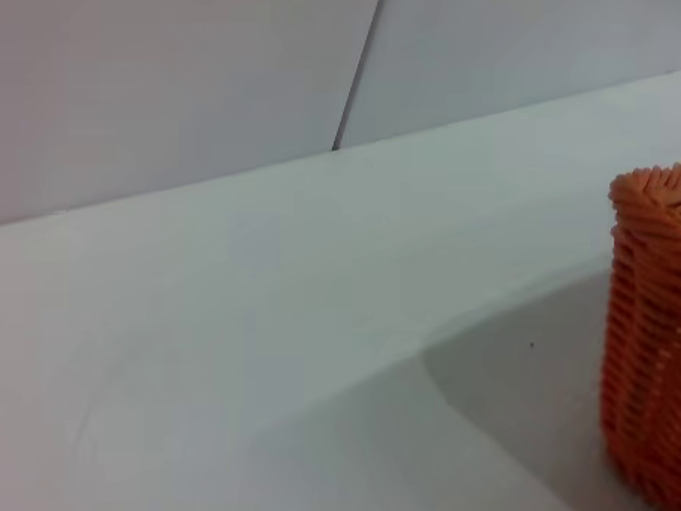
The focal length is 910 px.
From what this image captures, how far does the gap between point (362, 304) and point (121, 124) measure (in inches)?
4.51

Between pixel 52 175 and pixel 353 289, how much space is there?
12.1 cm

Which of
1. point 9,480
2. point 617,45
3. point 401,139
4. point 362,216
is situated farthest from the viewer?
point 617,45

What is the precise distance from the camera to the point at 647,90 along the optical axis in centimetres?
68.5

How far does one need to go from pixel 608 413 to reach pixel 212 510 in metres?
0.137

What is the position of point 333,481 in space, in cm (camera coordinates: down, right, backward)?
(6.9, -0.2, -27.3)

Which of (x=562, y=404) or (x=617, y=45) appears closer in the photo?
(x=562, y=404)

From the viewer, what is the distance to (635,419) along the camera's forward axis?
287 millimetres

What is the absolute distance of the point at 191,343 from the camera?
0.307 metres

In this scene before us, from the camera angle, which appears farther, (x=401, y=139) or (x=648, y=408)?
(x=401, y=139)

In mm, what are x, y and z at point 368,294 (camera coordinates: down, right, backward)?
(15, 11, -361)

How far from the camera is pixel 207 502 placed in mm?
253

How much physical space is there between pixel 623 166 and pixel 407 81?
0.534 ft

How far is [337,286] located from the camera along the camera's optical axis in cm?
36.0

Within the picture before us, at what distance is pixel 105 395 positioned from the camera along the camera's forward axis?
0.906 feet

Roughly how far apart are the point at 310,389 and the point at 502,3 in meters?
0.276

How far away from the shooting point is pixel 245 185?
15.97 inches

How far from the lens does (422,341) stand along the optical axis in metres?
0.344

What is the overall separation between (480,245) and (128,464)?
0.215 metres

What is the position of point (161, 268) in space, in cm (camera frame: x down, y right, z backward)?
(0.5, -6.6, -33.7)

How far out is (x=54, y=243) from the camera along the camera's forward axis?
332 millimetres

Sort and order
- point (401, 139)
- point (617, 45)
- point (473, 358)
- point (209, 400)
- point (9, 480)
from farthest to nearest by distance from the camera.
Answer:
1. point (617, 45)
2. point (401, 139)
3. point (473, 358)
4. point (209, 400)
5. point (9, 480)
